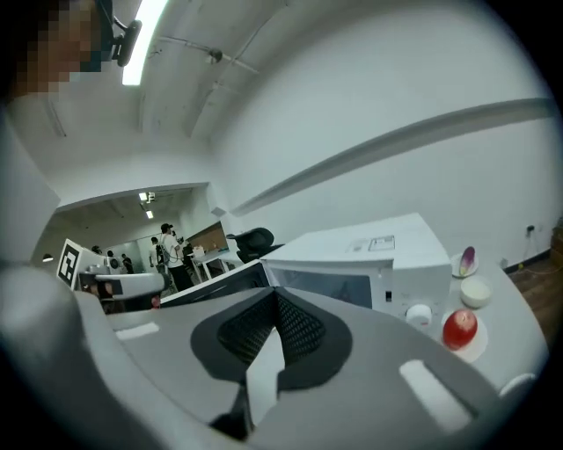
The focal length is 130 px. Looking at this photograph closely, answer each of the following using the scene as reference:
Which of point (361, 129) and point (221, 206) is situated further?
point (221, 206)

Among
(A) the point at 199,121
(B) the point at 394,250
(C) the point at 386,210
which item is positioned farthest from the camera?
(A) the point at 199,121

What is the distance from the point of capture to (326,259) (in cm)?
24.9

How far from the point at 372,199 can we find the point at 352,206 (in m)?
0.204

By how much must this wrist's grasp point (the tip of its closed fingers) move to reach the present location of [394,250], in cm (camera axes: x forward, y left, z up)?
(6.3, -18.7, 1.0)

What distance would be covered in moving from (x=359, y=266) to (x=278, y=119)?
5.504 ft

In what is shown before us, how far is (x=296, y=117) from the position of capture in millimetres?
1150

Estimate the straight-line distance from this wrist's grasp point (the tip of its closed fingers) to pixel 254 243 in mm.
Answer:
737

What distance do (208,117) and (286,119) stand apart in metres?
1.650

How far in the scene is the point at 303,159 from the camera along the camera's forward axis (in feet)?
4.111

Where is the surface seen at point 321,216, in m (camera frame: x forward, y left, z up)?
(1.425, -0.453, 0.079)

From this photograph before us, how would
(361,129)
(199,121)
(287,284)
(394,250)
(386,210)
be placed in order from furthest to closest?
(199,121), (386,210), (361,129), (287,284), (394,250)

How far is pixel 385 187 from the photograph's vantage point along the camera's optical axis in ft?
3.120

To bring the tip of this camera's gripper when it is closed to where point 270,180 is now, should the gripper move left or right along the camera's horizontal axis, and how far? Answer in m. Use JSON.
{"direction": "left", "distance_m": 0.118}

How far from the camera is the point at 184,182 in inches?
79.18

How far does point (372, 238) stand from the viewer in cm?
25.5

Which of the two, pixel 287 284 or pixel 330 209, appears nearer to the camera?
pixel 287 284

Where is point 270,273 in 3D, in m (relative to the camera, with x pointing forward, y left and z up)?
(0.397, 0.031, -0.156)

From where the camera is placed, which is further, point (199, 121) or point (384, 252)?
point (199, 121)

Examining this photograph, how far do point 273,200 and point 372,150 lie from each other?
4.307 ft

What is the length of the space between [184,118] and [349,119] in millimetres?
2758

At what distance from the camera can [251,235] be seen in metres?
0.801

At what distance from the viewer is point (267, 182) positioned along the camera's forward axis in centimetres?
163.6

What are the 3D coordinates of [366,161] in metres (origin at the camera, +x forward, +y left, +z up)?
(0.995, -0.764, 0.557)

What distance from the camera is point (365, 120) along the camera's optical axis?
0.794 m

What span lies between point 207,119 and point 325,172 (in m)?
2.315

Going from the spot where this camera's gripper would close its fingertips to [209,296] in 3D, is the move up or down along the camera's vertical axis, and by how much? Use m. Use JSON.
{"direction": "down", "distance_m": 0.137}
